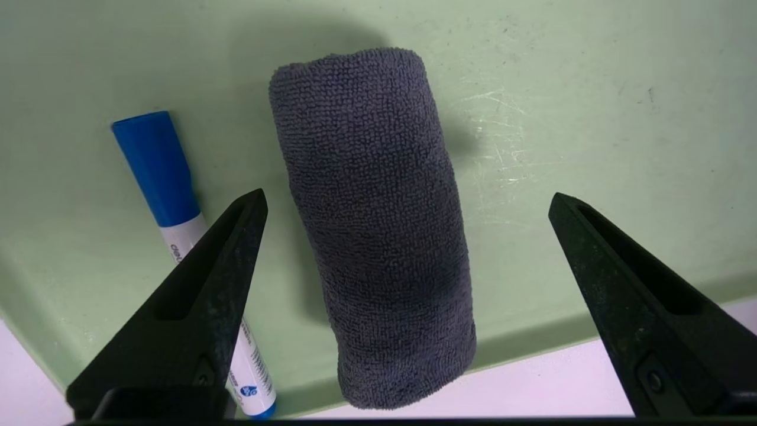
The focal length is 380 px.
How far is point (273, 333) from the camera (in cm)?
17.7
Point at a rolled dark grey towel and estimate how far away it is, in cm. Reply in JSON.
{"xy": [378, 236], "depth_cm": 11.2}
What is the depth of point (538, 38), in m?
0.140
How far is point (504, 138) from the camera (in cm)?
15.4
